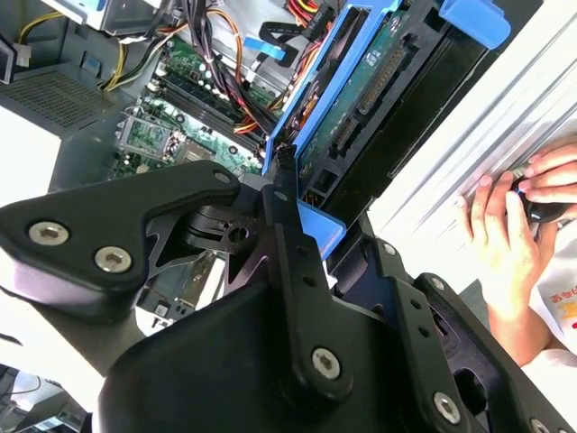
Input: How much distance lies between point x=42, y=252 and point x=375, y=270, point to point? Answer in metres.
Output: Between point x=42, y=252 and point x=375, y=270, the distance is 0.089 metres.
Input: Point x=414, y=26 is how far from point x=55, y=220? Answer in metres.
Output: A straight line from point x=55, y=220 to point x=414, y=26 would be 0.107 metres long.
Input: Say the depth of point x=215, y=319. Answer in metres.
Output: The camera is separated from point x=215, y=319 by 0.069 metres.
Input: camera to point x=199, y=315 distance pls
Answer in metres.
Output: In camera coordinates, point x=199, y=315 has a depth of 0.069 metres.
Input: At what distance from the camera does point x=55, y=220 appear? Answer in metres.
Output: Point x=55, y=220 appears at a camera distance of 0.068 metres.
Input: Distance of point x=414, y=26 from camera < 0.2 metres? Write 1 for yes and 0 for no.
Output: 1
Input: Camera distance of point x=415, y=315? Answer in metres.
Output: Point x=415, y=315 appears at a camera distance of 0.088 metres.
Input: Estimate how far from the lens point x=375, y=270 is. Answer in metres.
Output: From the look of it, point x=375, y=270 is 0.114 metres from the camera.
